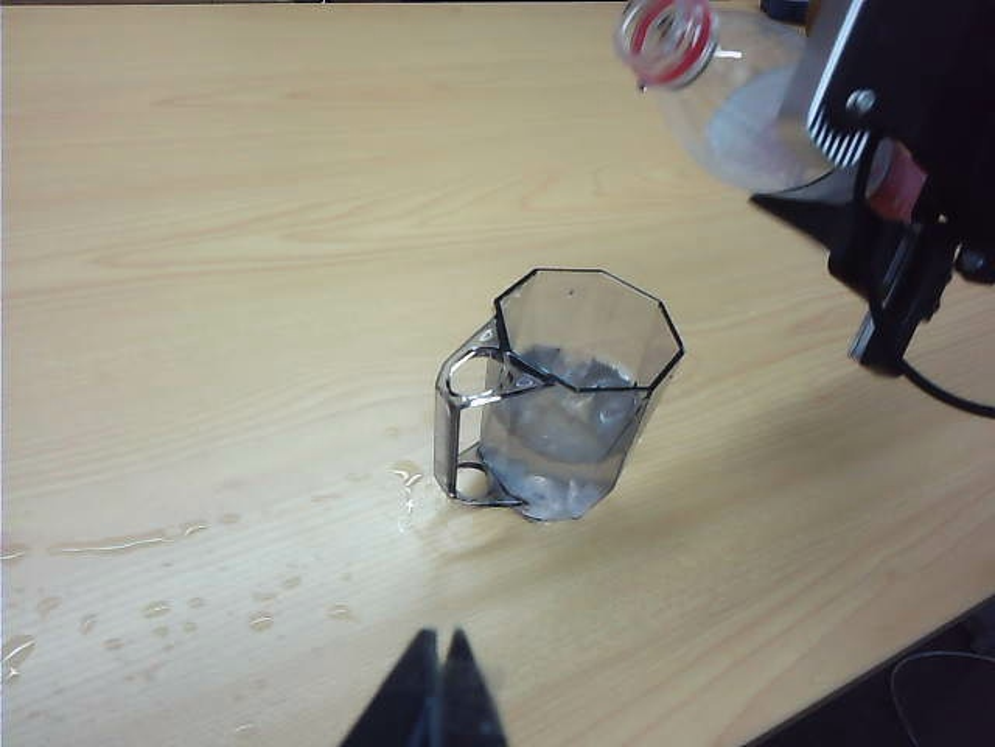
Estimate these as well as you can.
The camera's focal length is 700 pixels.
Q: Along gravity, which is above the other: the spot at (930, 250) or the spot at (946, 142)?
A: spot at (946, 142)
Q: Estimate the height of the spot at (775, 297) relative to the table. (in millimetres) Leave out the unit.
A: 0
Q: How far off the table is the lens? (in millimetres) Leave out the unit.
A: 292
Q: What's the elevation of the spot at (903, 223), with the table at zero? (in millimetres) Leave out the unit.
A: 175
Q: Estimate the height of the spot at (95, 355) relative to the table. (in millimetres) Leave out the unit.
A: 0
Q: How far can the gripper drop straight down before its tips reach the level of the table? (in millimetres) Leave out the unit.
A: 199
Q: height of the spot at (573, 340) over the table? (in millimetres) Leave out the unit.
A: 72
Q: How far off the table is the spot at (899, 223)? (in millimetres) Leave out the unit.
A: 174
